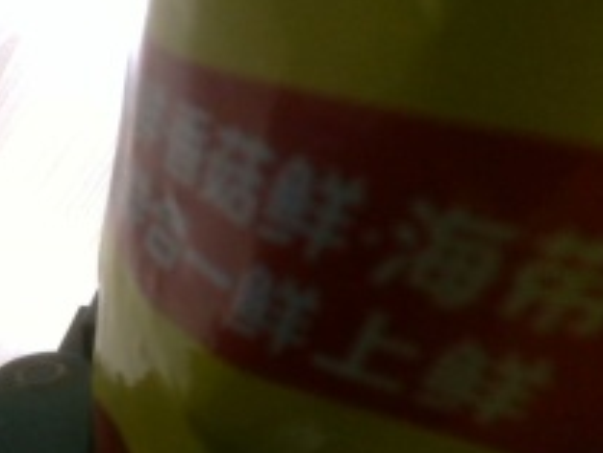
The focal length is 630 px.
Could you estimate how far the spot at x=523, y=416 is from the camera? I need it in m. Number only. -> 0.056
Depth-wise, the spot at x=489, y=122 or the spot at x=4, y=240: which comes first? -> spot at x=489, y=122
Nearer to camera: the spot at x=99, y=79, or the spot at x=405, y=269? -> spot at x=405, y=269
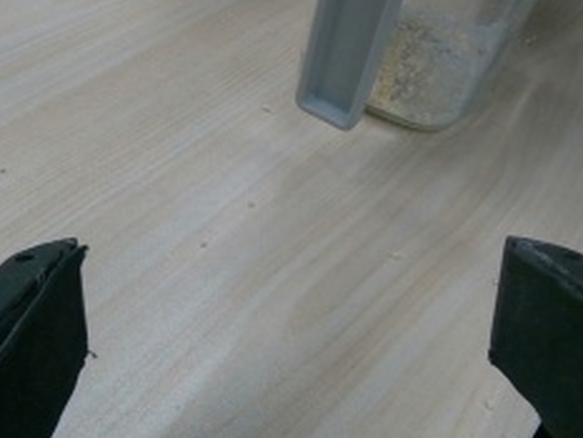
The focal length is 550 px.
Could you estimate how far the spot at x=106, y=391 is from the camera? I need it in m. Number only. -> 0.136
Depth-wise, the spot at x=326, y=341 or the spot at x=251, y=101: which comes first? -> spot at x=326, y=341
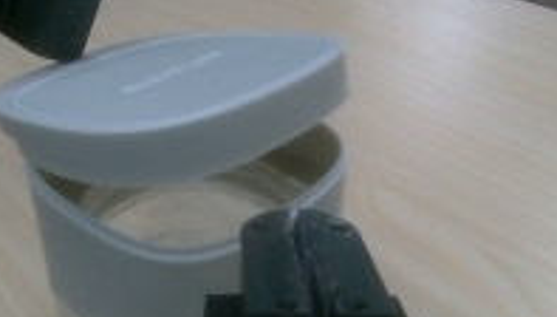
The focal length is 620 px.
Could you estimate how far the spot at x=24, y=213 is from the camera? I need it in m. Number only. -> 0.298
Depth-wise, the spot at x=513, y=24 or the spot at x=431, y=208: which comes first? -> spot at x=431, y=208
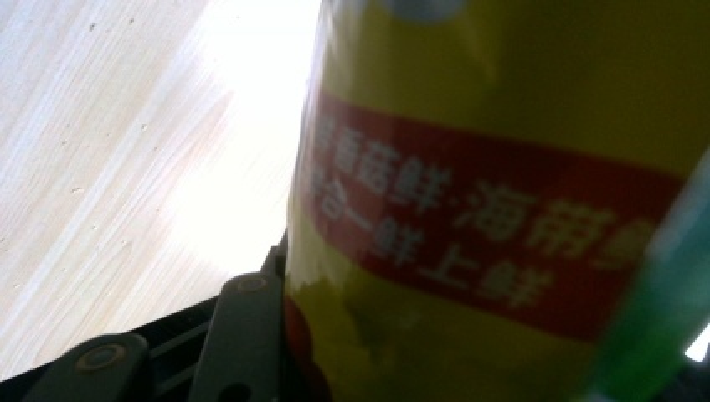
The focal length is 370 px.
Could you estimate how far the spot at x=69, y=146 is from the camera? I need it in m. Number only. -> 0.171
Depth-wise, the spot at x=20, y=29 or the spot at x=414, y=116: which comes first? -> spot at x=414, y=116
